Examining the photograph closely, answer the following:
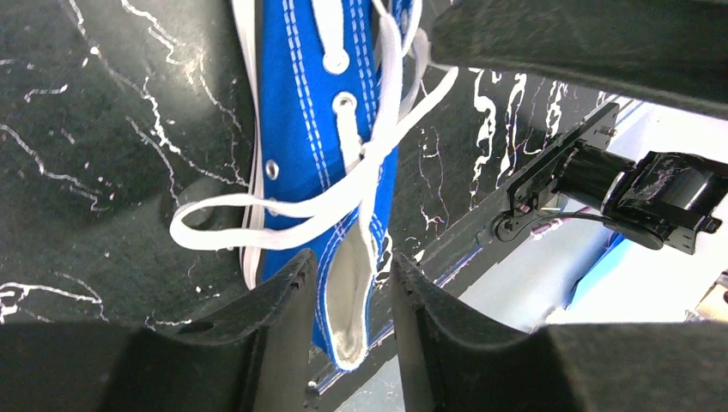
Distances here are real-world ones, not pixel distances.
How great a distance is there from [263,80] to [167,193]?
0.242 feet

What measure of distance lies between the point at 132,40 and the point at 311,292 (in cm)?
11.6

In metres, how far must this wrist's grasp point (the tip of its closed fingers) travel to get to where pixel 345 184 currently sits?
0.028

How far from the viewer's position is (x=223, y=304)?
0.225 meters

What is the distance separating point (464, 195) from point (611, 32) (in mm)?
252

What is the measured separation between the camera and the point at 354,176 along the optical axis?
0.151 m

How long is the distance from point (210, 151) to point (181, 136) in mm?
15

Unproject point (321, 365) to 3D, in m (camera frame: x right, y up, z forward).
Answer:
(-0.032, -0.138, 0.328)

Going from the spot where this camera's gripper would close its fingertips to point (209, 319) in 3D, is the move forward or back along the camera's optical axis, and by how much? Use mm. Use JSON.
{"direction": "back", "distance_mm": 71}

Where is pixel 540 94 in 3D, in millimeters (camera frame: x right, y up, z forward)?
(166, 105, 335)

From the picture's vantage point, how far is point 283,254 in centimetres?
17.2

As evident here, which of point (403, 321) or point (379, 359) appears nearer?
point (403, 321)

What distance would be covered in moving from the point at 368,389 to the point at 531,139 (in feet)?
1.024

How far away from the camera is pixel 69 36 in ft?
0.418

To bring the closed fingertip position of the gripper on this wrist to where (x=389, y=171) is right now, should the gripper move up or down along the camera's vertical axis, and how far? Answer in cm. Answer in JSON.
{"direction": "up", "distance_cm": 3.6}

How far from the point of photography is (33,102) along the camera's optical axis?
130 millimetres

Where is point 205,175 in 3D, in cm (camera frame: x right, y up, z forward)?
(-7.4, 1.7, 18.1)

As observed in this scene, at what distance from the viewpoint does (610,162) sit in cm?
38.5

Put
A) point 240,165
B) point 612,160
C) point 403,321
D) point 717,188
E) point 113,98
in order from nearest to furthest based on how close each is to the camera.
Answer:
point 403,321
point 113,98
point 240,165
point 717,188
point 612,160

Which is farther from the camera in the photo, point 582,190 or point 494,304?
point 494,304

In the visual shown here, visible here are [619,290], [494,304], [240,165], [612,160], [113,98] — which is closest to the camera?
[113,98]

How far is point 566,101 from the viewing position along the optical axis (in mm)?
372

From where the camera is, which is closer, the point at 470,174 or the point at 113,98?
the point at 113,98

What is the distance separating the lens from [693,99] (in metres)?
0.087

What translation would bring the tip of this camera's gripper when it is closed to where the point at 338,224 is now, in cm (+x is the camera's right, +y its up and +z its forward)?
(-0.6, 1.1, 0.8)

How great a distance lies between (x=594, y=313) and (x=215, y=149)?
1083 millimetres

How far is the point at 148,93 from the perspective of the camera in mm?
150
